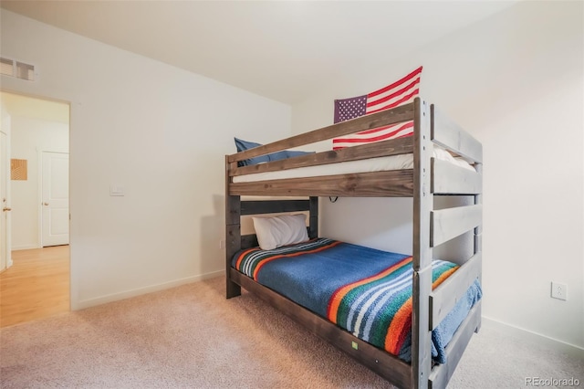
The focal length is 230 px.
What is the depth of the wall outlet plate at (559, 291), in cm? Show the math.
Endpoints: (558, 282), (558, 300)
Physical size ≈ 11.3 cm
Size in pixels = 300 - 282 = 18 px
Distance from the camera = focal length * physical size / size in pixels = 230 * 11.3 / 18 = 144.4 cm
